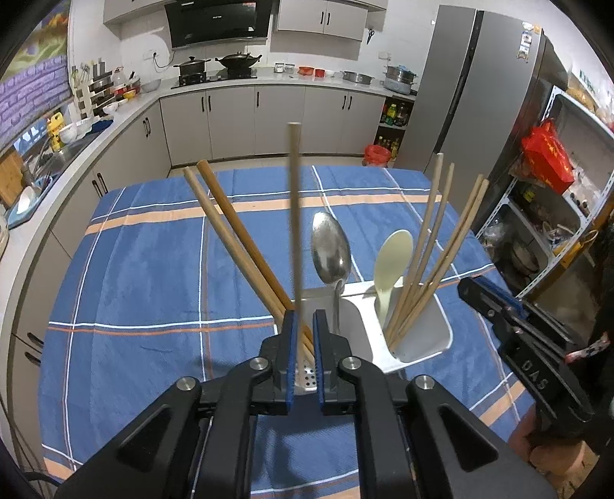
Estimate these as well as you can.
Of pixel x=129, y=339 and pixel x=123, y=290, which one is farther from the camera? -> pixel x=123, y=290
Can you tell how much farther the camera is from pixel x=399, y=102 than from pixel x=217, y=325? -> around 158.4 cm
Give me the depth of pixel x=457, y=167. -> around 123.7 cm
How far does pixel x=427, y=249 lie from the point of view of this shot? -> around 19.0 cm
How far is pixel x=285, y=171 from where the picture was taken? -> around 47.3 cm
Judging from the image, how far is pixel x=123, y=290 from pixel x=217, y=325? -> around 15.7 cm
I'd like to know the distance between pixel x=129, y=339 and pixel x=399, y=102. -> around 256.5 cm
